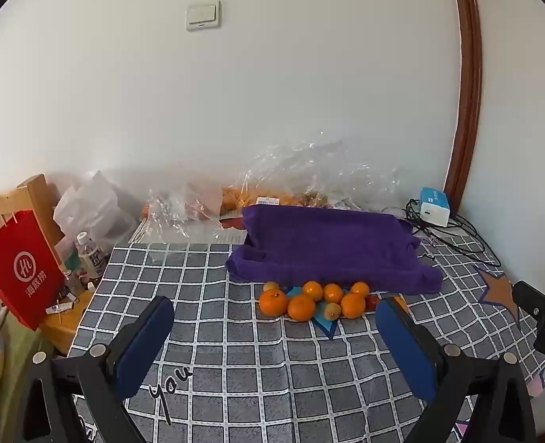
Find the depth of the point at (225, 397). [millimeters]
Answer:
It's 226 millimetres away.
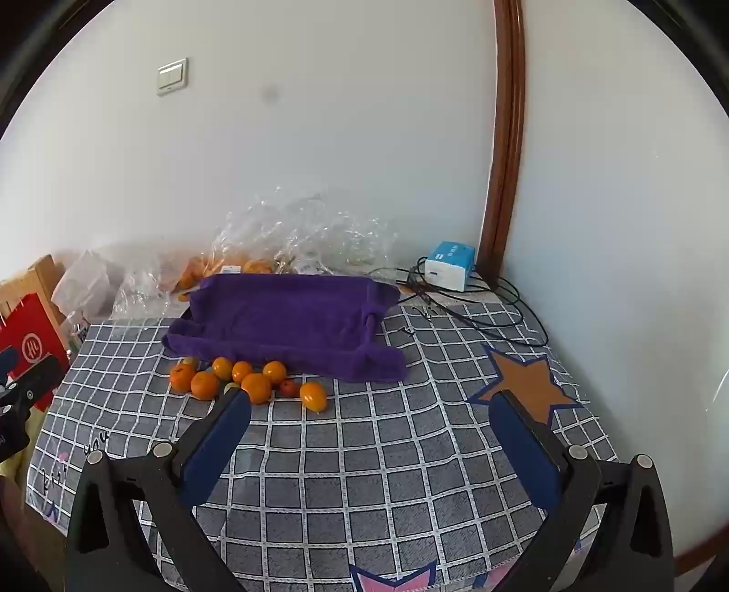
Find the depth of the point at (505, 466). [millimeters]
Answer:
It's 249 millimetres away.
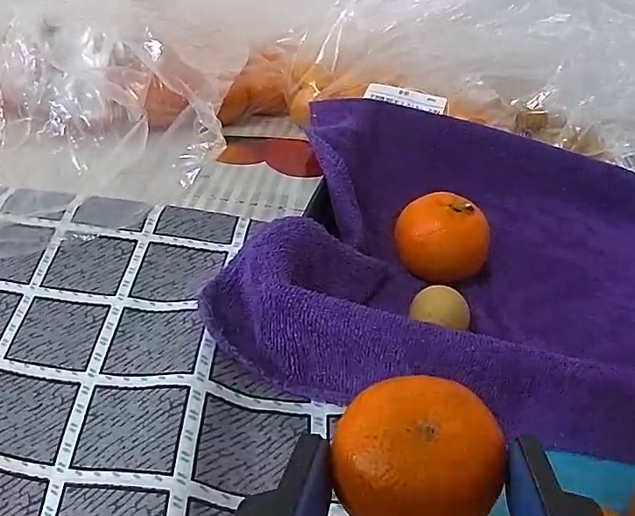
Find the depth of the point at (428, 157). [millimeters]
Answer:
It's 318 millimetres away.
